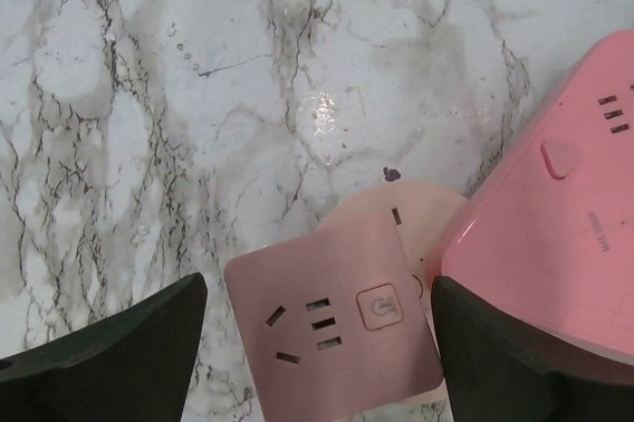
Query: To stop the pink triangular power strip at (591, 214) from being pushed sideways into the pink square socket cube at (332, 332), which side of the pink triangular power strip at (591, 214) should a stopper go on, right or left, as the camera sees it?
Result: Left
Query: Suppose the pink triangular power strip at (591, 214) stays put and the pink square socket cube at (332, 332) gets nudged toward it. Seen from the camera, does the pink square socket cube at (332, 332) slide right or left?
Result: Right
